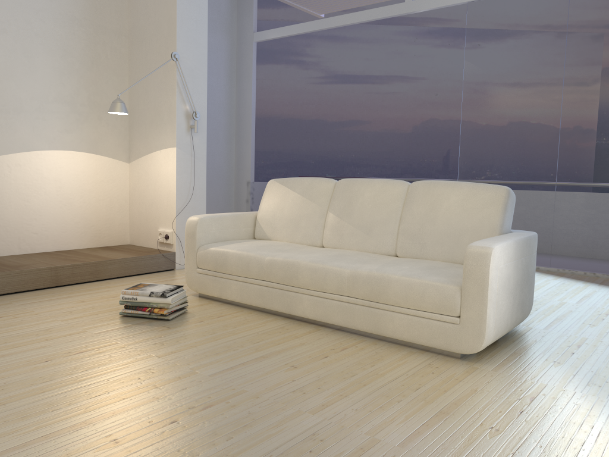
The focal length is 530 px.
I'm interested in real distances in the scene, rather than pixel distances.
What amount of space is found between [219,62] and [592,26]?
4.64 meters

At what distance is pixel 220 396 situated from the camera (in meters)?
2.04

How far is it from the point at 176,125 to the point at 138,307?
2.02 m

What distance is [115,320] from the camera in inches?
120

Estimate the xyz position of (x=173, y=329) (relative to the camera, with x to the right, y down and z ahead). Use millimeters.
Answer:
(-718, 558, 2902)

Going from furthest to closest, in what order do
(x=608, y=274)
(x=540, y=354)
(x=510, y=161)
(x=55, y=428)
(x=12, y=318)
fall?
(x=510, y=161)
(x=608, y=274)
(x=12, y=318)
(x=540, y=354)
(x=55, y=428)

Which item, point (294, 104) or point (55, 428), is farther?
point (294, 104)

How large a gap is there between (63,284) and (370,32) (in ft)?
28.7

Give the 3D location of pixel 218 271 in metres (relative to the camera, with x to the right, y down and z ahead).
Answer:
(-0.58, 0.28, 3.53)

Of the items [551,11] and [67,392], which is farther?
[551,11]

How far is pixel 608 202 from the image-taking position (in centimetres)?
488

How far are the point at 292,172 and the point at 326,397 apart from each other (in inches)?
360

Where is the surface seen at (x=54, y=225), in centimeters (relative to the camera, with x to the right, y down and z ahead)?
(-215, -3, 454)

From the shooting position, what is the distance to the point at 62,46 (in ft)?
14.7

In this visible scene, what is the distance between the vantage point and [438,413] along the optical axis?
195cm

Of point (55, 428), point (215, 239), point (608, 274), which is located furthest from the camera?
point (608, 274)

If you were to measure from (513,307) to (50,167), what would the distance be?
3792 millimetres

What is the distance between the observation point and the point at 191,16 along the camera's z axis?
4.63m

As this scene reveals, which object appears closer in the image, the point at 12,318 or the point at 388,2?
the point at 12,318

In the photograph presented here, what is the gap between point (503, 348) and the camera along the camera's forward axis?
272 cm

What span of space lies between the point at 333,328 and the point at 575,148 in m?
3.41

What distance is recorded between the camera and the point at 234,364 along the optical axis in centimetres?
240

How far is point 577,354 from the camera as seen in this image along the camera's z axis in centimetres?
266
